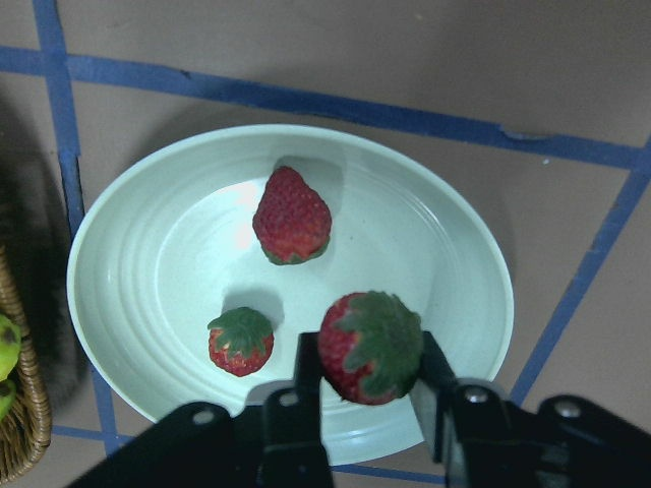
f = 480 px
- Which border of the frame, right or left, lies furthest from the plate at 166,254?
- right
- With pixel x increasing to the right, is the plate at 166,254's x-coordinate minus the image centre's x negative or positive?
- negative
